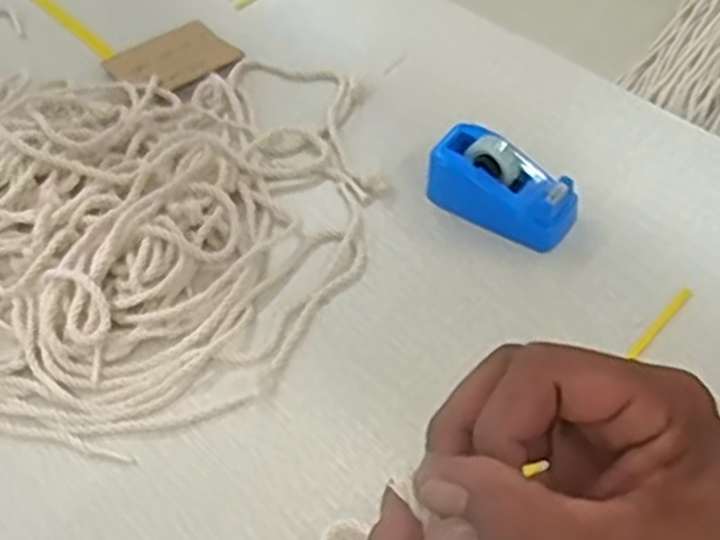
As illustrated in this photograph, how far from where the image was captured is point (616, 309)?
2.067 feet

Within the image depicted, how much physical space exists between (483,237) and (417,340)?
0.11m

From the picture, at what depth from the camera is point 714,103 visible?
3.514ft

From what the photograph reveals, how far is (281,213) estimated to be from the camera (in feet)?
2.31

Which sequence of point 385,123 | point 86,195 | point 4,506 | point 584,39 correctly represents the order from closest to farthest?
point 4,506
point 86,195
point 385,123
point 584,39

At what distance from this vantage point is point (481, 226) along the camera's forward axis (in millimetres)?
681

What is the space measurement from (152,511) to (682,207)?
1.533ft

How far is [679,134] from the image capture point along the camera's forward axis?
0.73m

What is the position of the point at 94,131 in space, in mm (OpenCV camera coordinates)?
(-229, -119, 730)

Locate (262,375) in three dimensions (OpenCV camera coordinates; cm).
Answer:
(-7.0, 7.6, 61.2)

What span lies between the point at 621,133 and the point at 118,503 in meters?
0.51

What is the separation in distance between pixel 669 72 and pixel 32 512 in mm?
885

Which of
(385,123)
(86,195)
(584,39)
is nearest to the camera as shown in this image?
(86,195)

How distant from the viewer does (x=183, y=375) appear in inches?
24.31

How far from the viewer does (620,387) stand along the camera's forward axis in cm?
25.1

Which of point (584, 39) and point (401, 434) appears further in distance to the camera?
point (584, 39)

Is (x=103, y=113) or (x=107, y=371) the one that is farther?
(x=103, y=113)

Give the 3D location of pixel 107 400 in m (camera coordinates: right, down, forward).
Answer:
(-0.181, 0.093, 0.607)

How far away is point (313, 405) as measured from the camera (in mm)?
596

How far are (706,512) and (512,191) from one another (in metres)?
0.44

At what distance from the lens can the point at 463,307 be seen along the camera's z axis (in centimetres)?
64.2

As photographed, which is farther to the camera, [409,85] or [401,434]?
[409,85]

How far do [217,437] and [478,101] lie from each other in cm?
38.9
